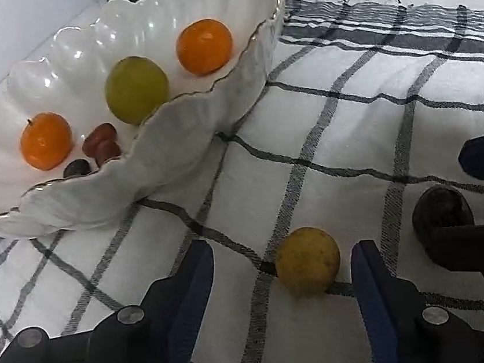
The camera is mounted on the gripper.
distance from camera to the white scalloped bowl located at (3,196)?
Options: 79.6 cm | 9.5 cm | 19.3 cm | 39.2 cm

19.3 cm

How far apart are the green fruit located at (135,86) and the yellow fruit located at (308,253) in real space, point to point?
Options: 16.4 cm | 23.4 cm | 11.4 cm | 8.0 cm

16.4 cm

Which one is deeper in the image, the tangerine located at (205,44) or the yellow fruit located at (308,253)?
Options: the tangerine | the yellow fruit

the tangerine

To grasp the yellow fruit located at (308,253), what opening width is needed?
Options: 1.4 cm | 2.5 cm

2.5 cm

